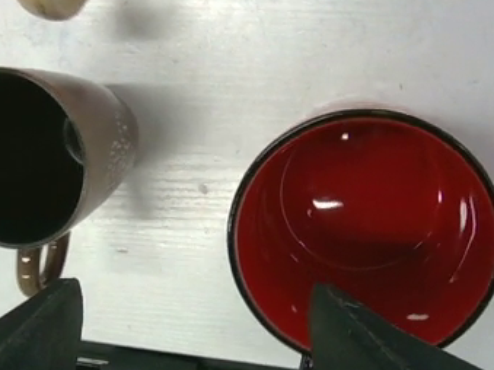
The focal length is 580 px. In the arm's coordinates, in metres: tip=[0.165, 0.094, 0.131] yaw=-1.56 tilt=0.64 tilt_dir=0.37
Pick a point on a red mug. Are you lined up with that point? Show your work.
Red mug: pixel (366, 232)
Spot straight below the gripper: (233, 235)
Gap right in the picture ≈ 0.047 m
Gap up in the picture ≈ -0.020 m
Picture right, in the arm's axes = (cos(yaw), sin(yaw)) = (cos(-1.56), sin(-1.56)) = (0.011, -1.000)
Picture up, in the arm's axes = (-sin(yaw), cos(yaw)) = (1.000, 0.011)
Move = gap right × picture right + gap up × picture up = 0.047 × (0.011, -1.000) + (-0.020) × (1.000, 0.011) = (-0.019, -0.047) m
New position = tip + move = (0.165, 0.094) + (-0.019, -0.047) = (0.146, 0.047) m
Distance to move = √((-0.019)² + (-0.047)²) = 0.051 m
Lined up (within 0.02 m)? 0.051 ≥ 0.02, so no
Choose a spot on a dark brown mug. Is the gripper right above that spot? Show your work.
Dark brown mug: pixel (26, 159)
Spot straight below the gripper: (233, 235)
Gap right in the picture ≈ -0.107 m
Gap up in the picture ≈ 0.012 m
Picture right, in the arm's axes = (cos(yaw), sin(yaw)) = (cos(-1.56), sin(-1.56)) = (0.011, -1.000)
Picture up, in the arm's axes = (-sin(yaw), cos(yaw)) = (1.000, 0.011)
Move = gap right × picture right + gap up × picture up = -0.107 × (0.011, -1.000) + 0.012 × (1.000, 0.011) = (0.011, 0.107) m
New position = tip + move = (0.165, 0.094) + (0.011, 0.107) = (0.176, 0.201) m
Distance to move = √(0.011² + 0.107²) = 0.108 m
Lined up (within 0.02 m)? 0.108 ≥ 0.02, so no
